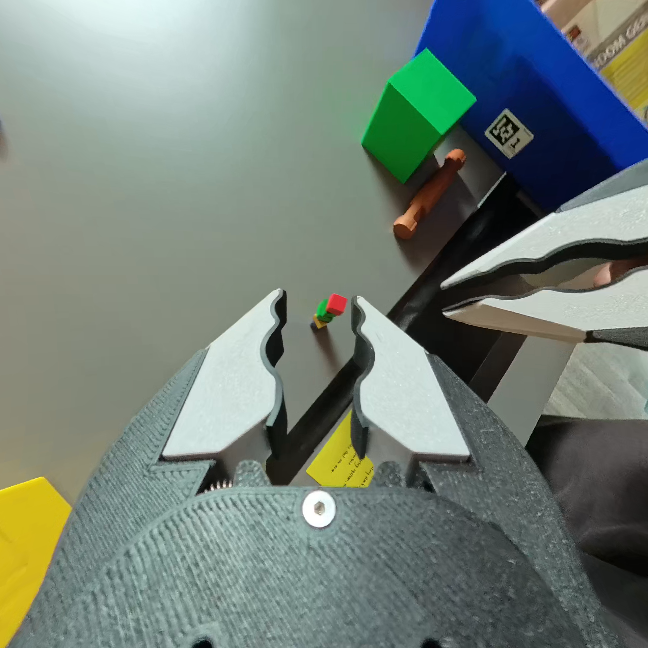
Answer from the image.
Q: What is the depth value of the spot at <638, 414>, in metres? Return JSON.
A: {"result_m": 1.282}
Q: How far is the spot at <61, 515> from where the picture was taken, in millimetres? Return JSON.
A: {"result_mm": 155}
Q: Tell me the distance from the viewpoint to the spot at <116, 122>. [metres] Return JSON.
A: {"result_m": 0.219}
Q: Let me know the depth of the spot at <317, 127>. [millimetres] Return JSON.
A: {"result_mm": 265}
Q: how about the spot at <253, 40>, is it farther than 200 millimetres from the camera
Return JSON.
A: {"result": true}
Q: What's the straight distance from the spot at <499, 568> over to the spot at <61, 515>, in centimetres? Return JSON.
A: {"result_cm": 22.2}
